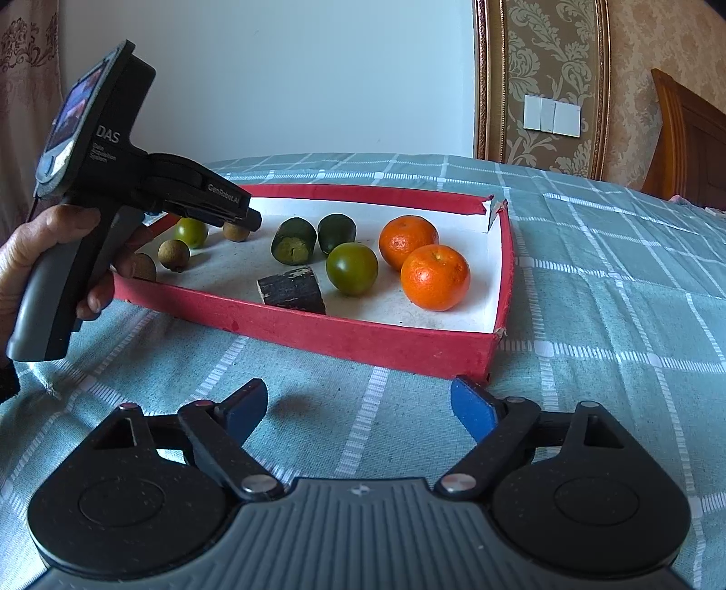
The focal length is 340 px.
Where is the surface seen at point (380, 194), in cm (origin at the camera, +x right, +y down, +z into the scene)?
(1.9, -10.5, 31.9)

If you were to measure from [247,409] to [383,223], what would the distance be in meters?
0.248

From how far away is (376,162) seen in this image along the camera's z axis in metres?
0.551

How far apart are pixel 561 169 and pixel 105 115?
0.968 metres

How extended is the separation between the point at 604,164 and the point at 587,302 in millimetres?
872

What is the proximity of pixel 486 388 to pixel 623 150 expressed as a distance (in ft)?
3.545

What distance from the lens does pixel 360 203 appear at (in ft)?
1.077

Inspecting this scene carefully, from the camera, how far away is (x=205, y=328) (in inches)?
8.43

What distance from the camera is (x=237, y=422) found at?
0.329ft

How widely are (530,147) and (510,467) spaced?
890mm

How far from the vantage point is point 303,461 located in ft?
0.448

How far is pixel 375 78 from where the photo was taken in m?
0.721

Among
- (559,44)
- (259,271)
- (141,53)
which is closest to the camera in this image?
(259,271)

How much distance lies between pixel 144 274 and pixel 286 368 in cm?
16.1

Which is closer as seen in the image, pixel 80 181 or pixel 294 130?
pixel 80 181

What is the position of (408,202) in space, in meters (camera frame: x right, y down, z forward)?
(0.046, -0.096, 0.313)

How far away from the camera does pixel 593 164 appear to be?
2.406ft

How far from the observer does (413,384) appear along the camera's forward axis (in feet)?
0.559

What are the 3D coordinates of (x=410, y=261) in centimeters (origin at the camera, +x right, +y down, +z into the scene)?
(3.2, -2.5, 20.9)

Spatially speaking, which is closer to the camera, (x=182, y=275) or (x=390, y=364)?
(x=390, y=364)

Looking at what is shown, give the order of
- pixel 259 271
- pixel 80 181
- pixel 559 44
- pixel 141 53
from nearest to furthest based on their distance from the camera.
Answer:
1. pixel 80 181
2. pixel 259 271
3. pixel 559 44
4. pixel 141 53

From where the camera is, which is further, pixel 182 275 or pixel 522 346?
pixel 182 275

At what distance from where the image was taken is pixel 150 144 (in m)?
0.807
